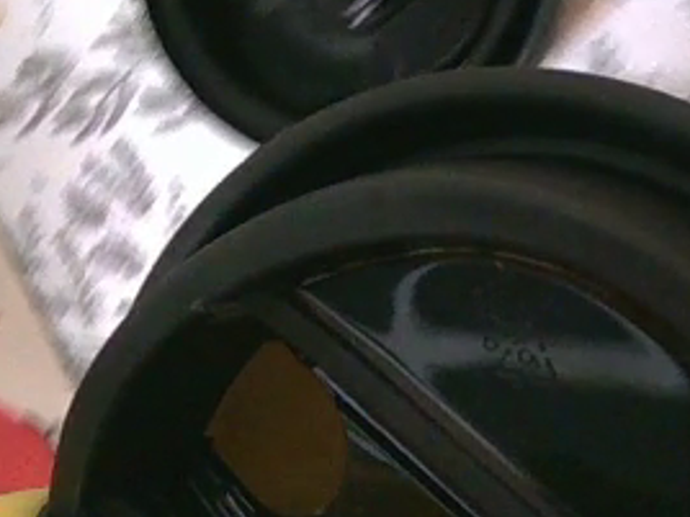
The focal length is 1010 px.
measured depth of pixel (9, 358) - 0.267 meters
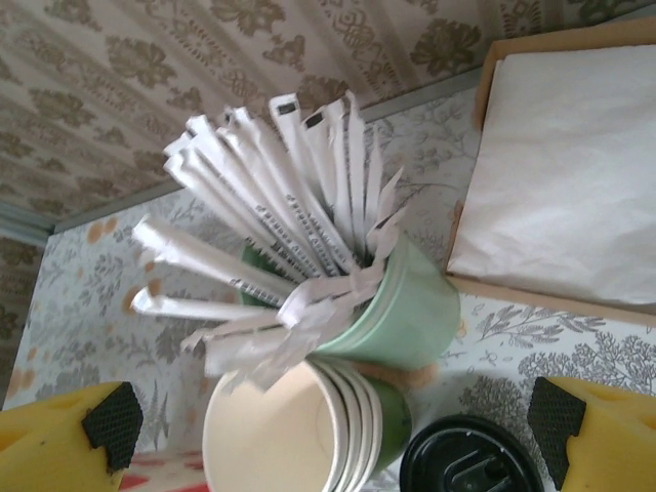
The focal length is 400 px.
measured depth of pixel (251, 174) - 0.215 meters
